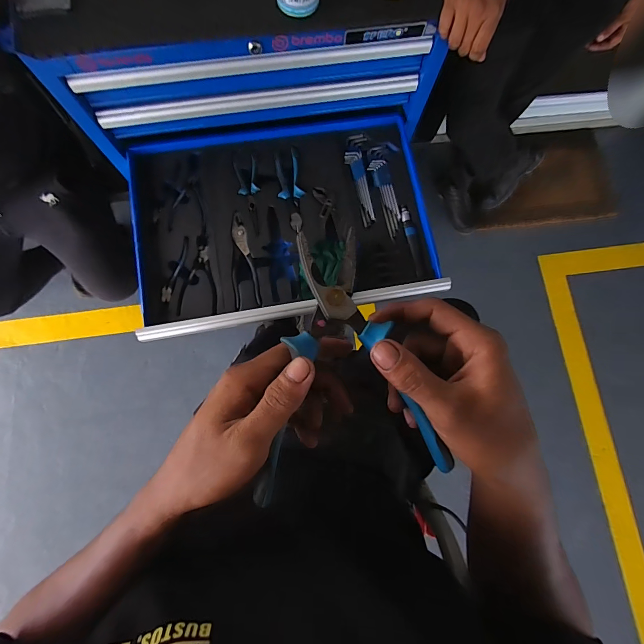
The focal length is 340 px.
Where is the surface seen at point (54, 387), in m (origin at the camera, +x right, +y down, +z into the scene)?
(-1.037, 0.254, 1.325)

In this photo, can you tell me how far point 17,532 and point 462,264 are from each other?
2.062 metres

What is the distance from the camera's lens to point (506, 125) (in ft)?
3.798

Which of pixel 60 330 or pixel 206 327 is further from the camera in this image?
pixel 60 330

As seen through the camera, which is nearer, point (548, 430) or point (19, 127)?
point (19, 127)

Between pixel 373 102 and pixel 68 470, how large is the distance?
161.2 centimetres

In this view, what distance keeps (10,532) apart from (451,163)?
2.162 m

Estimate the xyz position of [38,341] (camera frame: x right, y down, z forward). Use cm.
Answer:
(-111.2, 7.7, 134.3)

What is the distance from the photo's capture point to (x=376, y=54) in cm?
59.9

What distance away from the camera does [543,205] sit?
1.610 metres

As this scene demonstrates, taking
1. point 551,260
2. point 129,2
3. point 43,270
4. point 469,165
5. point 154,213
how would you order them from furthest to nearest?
point 551,260, point 469,165, point 43,270, point 154,213, point 129,2

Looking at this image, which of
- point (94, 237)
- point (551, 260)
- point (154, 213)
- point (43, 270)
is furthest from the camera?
point (551, 260)

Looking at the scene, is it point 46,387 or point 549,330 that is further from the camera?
point 549,330

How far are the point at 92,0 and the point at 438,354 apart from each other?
0.737 m

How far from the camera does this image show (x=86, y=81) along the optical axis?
0.555 m

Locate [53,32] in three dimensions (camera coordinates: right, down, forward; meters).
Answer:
(-0.405, -0.437, 0.516)

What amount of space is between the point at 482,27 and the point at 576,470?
165.2 cm

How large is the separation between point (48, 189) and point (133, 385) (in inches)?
29.65

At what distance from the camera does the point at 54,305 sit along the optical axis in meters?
1.334

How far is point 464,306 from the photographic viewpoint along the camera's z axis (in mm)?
755

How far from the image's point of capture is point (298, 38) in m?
0.549

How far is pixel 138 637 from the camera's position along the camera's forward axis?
192mm

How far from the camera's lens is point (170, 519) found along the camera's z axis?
23.5cm
